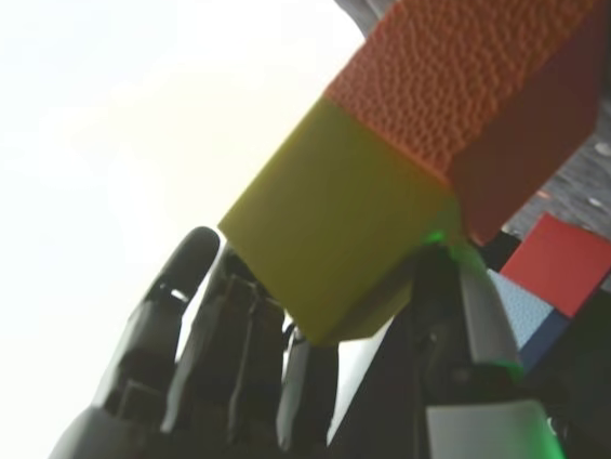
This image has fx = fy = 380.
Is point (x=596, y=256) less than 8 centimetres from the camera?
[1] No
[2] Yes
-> 1
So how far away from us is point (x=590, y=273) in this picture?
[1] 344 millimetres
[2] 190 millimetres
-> 2
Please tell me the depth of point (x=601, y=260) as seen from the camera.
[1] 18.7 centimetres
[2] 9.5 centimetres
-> 1
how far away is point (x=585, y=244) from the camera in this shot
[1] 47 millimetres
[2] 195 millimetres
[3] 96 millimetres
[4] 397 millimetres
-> 2
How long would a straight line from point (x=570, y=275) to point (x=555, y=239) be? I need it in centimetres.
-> 2.2 centimetres
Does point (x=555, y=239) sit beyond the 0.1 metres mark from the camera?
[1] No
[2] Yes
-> 2
